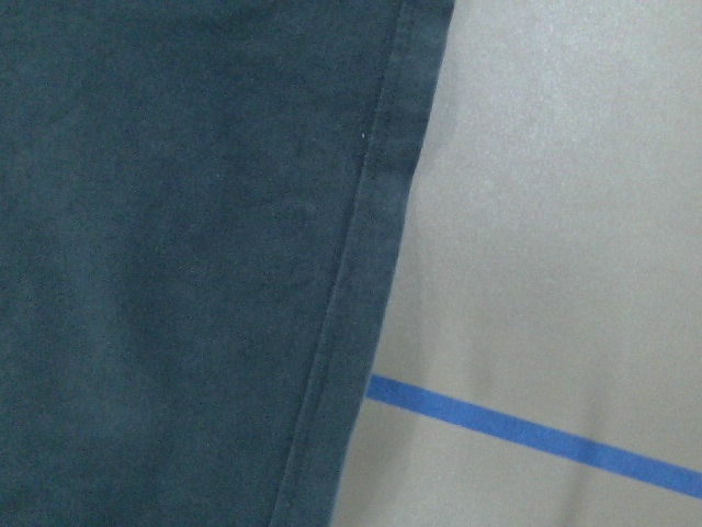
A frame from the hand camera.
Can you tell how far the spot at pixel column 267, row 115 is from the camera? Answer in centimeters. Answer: 19.9 cm.
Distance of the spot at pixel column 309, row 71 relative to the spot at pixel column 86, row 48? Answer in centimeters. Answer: 8.4 cm.
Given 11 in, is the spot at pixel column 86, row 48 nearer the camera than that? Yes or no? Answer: Yes.
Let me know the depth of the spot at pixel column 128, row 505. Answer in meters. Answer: 0.190 m.
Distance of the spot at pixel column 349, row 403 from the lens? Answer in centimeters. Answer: 19.4 cm.
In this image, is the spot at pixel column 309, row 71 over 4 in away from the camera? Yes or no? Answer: Yes.
